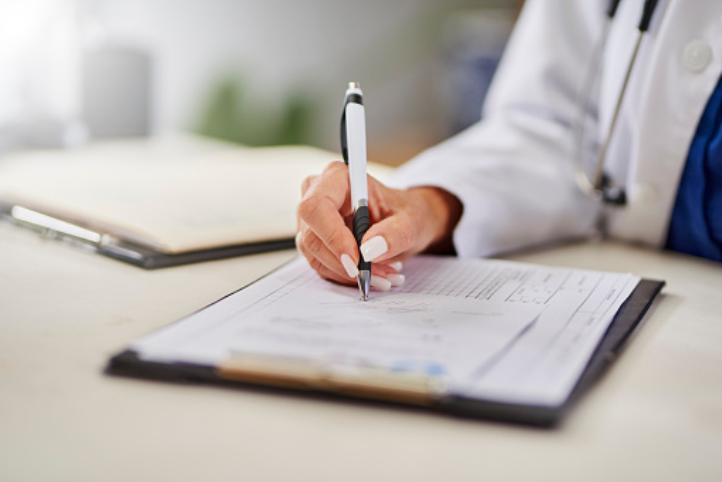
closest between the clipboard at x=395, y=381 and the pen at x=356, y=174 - The clipboard.
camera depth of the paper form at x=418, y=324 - 68.5 centimetres.
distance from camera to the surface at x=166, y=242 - 84.5 centimetres.
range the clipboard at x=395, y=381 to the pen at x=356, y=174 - 21.6 centimetres.
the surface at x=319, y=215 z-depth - 76.5 centimetres.
